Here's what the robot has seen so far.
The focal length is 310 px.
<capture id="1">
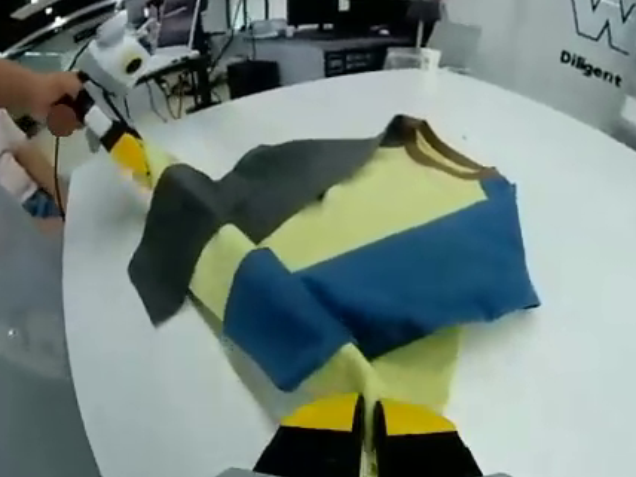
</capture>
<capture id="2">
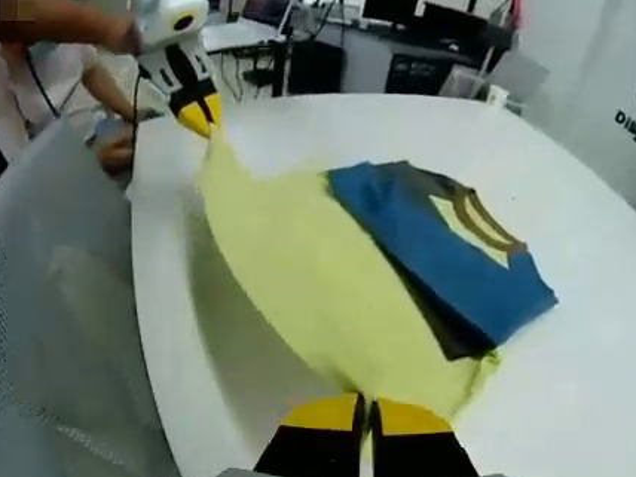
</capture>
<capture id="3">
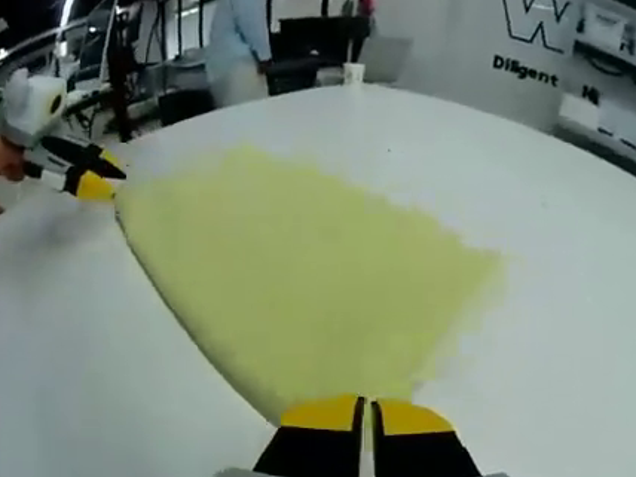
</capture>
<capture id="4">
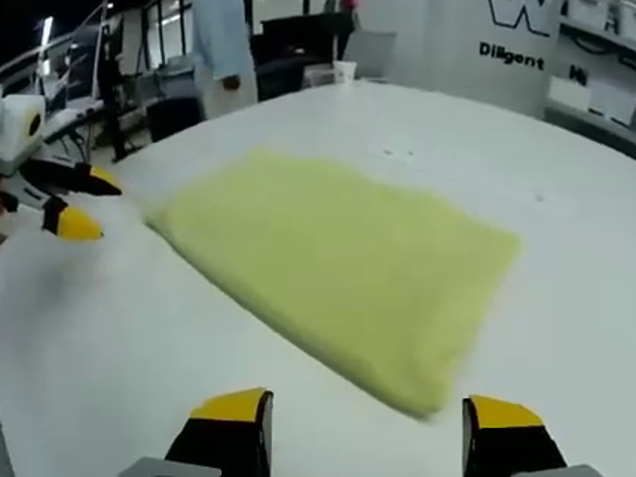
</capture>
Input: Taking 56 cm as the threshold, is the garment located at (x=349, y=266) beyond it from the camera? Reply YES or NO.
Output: NO.
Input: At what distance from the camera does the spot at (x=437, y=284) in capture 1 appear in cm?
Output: Relative to the camera, the spot at (x=437, y=284) in capture 1 sits at a depth of 22 cm.
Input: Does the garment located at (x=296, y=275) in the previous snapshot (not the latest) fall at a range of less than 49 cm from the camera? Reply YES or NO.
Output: YES.
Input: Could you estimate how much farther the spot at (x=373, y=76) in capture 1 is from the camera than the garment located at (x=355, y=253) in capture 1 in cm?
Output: The extra depth of the spot at (x=373, y=76) in capture 1 over the garment located at (x=355, y=253) in capture 1 is 55 cm.
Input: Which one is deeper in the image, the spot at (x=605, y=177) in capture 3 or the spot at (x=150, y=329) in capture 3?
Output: Ranking the spot at (x=150, y=329) in capture 3 and the spot at (x=605, y=177) in capture 3 by depth, the farther comes out as the spot at (x=605, y=177) in capture 3.
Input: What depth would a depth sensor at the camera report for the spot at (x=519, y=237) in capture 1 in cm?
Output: The spot at (x=519, y=237) in capture 1 sits 26 cm from the camera.
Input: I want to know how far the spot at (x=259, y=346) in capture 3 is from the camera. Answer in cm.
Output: The spot at (x=259, y=346) in capture 3 has a depth from the camera of 18 cm.
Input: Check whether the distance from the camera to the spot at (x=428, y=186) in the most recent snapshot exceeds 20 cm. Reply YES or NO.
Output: YES.
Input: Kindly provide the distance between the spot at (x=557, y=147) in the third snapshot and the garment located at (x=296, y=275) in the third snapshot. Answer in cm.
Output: The estimated distance from the garment located at (x=296, y=275) in the third snapshot to the spot at (x=557, y=147) in the third snapshot is 75 cm.
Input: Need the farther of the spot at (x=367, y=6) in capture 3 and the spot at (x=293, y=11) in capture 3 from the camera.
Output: Out of the spot at (x=367, y=6) in capture 3 and the spot at (x=293, y=11) in capture 3, the one further from the camera is the spot at (x=293, y=11) in capture 3.
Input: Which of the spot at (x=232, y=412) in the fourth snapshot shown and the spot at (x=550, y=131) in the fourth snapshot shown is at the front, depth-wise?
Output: Out of the spot at (x=232, y=412) in the fourth snapshot shown and the spot at (x=550, y=131) in the fourth snapshot shown, closest to the camera is the spot at (x=232, y=412) in the fourth snapshot shown.
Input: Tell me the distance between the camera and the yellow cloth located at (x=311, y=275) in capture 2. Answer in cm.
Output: Measured from the camera, the yellow cloth located at (x=311, y=275) in capture 2 is 32 cm away.
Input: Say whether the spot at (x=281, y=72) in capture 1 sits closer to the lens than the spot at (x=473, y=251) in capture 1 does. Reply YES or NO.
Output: NO.
